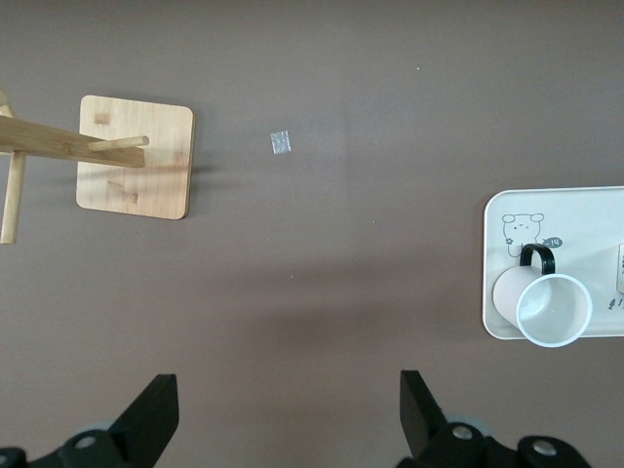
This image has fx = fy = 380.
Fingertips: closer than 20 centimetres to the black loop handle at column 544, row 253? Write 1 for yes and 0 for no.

0

